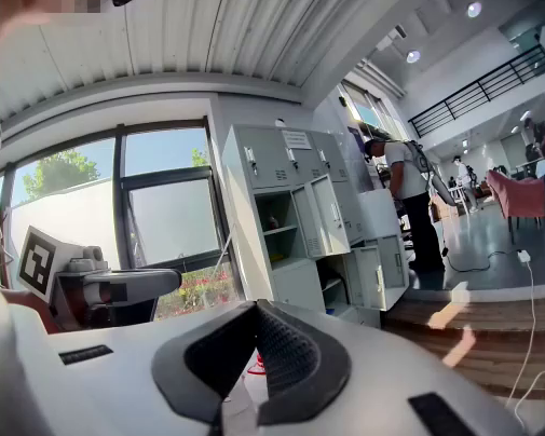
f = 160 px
Prompt: 76 centimeters: is the spot at (195, 169) farther than that from the camera?
Response: Yep.

Prompt: What is the distance between the spot at (286, 360) and the pale grey metal locker bank at pixel (273, 176), measured point to point?
Response: 94.9 centimeters.

Prompt: Depth comparison between the spot at (148, 272) and the pale grey metal locker bank at pixel (273, 176): which is farther?
Response: The pale grey metal locker bank at pixel (273, 176).

Prompt: Determine whether the spot at (133, 200) or the spot at (249, 180) is closer to the camera.
Response: The spot at (249, 180).

